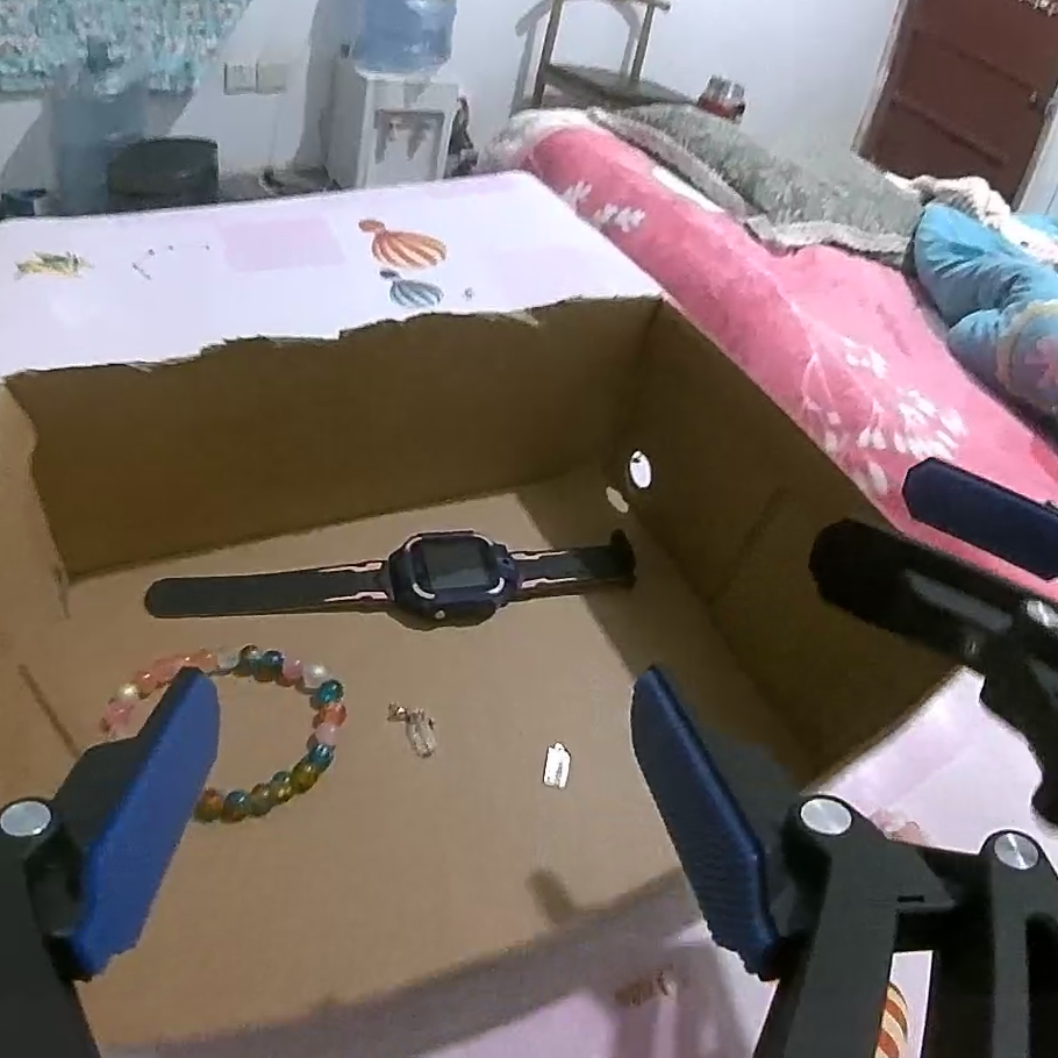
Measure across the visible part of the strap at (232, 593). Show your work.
True size ≈ 10.8 cm
Edge pixels: (145, 599), (385, 583)
Size in pixels = √((385 - 145)² + (599 - 583)²) = 241 px
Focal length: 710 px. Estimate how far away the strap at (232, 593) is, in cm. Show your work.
Distance from the camera = focal length · true size / size in pixels = 710 · 10.8 / 241 = 31.8 cm
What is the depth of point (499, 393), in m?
0.32
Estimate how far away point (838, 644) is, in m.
0.25
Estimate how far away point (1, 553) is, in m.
0.18
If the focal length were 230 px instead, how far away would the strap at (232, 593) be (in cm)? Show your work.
Distance from the camera = focal length · true size / size in pixels = 230 · 10.8 / 241 = 10.3 cm
